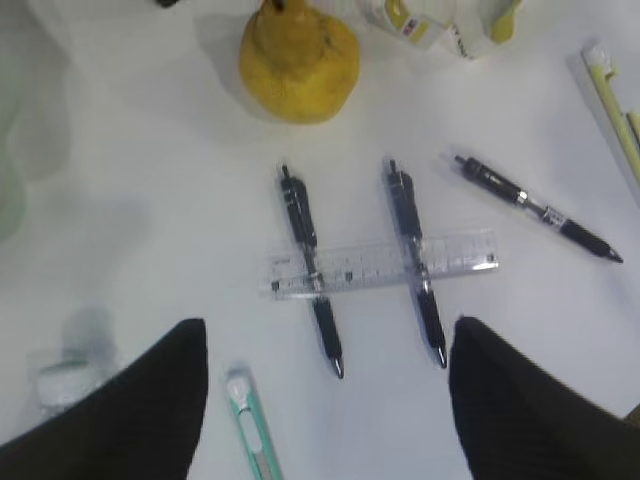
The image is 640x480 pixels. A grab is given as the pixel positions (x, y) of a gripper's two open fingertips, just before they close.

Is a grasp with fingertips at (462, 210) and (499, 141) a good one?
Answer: Yes

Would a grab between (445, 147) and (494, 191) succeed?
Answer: No

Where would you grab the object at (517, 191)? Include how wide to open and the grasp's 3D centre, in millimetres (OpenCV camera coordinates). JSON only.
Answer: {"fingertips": [[477, 201], [500, 160]], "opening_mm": 34, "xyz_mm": [119, -30, 349]}

